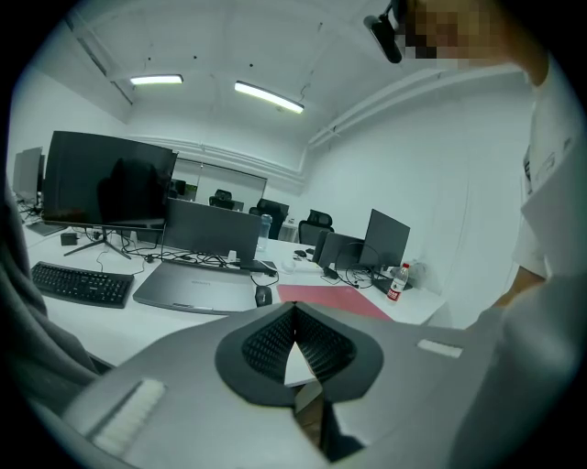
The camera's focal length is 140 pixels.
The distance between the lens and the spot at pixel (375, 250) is 85 centimeters.
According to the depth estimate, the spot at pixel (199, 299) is 33 centimeters from the camera.
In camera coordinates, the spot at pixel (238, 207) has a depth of 347 centimeters.
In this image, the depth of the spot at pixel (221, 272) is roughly 50 centimeters.
